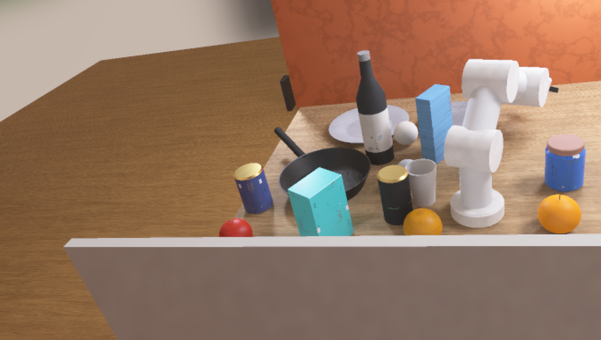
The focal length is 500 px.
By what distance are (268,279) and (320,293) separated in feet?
0.24

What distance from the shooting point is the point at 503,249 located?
0.57 m

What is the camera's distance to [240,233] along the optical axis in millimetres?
1110

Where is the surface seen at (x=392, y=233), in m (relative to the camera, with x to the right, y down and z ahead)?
(0.198, 0.138, 1.077)

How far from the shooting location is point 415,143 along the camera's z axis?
1.38m

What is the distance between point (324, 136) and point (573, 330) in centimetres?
101.7

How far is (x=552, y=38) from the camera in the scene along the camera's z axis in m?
1.42

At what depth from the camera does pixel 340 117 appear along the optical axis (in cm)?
158.9

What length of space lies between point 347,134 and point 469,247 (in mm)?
949

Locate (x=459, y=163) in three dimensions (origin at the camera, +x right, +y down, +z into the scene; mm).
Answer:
(316, -13, 983)

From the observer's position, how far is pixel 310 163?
137.3 cm

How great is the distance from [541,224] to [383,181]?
321 mm

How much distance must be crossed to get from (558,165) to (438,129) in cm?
29.8

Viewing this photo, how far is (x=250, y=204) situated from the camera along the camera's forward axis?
1.24 m

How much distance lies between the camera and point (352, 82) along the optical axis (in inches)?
65.68

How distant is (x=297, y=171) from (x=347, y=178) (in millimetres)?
143

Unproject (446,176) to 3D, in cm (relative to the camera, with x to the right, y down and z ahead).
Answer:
(35.8, 1.6, 121.1)

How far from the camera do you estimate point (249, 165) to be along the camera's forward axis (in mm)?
1253
